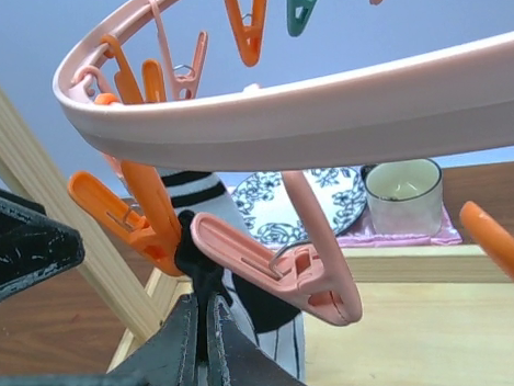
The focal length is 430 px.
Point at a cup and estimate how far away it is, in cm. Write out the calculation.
Position in the image: (399, 203)
Edges: (367, 197), (442, 197)
Size in pixels = 442 − 367 = 75 px
Real size ≈ 8.5 cm
Distance from the camera = focal length × real size ÷ size in pixels = 430 × 8.5 ÷ 75 = 48.7 cm
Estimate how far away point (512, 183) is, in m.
0.59
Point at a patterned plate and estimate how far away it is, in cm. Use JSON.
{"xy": [275, 225], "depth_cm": 65.4}
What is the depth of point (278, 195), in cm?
70.3
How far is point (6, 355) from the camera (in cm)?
65.8
